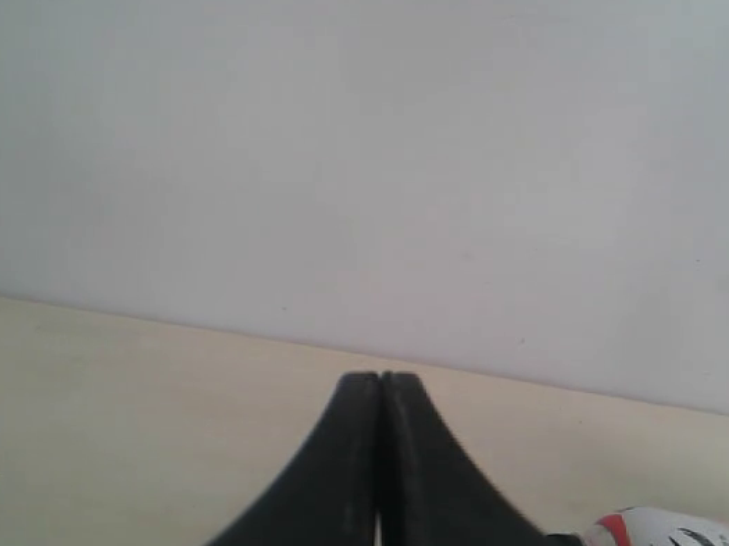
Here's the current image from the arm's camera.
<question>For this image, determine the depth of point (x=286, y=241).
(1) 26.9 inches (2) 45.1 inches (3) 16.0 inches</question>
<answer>1</answer>
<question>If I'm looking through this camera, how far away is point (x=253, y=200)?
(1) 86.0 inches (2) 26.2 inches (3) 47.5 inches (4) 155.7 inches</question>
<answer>2</answer>
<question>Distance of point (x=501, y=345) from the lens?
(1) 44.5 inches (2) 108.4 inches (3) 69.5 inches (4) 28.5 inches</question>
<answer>4</answer>
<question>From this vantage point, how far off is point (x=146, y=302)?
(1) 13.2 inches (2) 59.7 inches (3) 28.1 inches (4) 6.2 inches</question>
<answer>3</answer>
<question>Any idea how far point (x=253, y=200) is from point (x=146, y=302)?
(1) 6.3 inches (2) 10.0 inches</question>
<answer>1</answer>
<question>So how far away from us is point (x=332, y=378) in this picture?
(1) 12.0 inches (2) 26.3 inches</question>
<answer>2</answer>
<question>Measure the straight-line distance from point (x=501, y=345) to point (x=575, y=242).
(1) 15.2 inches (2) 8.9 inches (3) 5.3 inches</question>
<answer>3</answer>
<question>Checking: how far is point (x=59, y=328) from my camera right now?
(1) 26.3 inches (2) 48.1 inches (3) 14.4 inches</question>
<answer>1</answer>
